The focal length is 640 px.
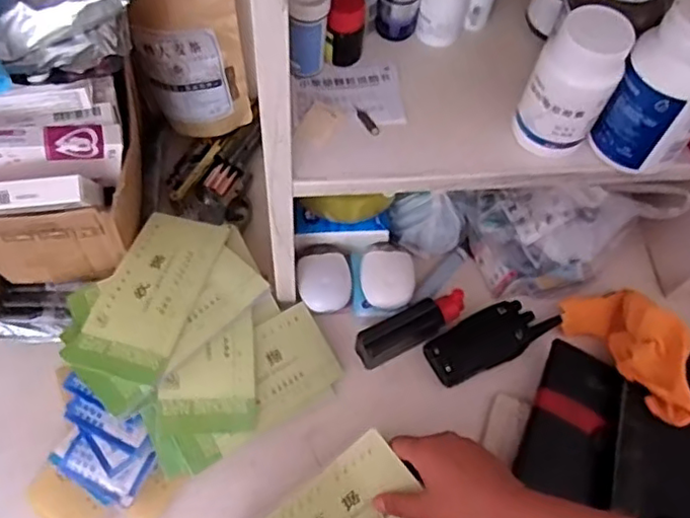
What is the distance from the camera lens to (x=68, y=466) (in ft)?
1.794

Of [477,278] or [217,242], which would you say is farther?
[477,278]

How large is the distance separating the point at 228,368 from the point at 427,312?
0.663 ft

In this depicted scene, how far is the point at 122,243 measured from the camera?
0.585 metres

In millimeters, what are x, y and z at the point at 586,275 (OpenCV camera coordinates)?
(233, 15, 632)

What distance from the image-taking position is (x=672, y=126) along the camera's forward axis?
416mm

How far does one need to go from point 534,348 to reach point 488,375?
2.31 inches

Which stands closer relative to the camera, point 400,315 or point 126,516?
point 126,516

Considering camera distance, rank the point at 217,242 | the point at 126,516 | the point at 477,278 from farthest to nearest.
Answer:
the point at 477,278 > the point at 217,242 > the point at 126,516

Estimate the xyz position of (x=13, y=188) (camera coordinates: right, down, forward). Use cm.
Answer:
(-24.3, -5.2, 45.2)

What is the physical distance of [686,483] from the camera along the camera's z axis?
56.3 cm

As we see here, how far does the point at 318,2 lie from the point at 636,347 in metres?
0.425

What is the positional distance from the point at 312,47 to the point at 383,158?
0.328 ft

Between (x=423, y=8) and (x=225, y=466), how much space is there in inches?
17.14

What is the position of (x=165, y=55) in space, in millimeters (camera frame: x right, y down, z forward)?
(-184, -209, 637)

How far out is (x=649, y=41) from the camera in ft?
1.318

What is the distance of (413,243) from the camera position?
2.244 ft

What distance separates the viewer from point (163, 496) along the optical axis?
1.850ft

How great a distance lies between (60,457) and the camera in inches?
21.82

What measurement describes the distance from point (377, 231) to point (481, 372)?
0.575 feet

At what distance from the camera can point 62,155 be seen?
47.2 cm

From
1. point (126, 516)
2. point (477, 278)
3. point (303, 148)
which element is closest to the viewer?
point (303, 148)

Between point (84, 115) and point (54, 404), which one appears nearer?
point (84, 115)
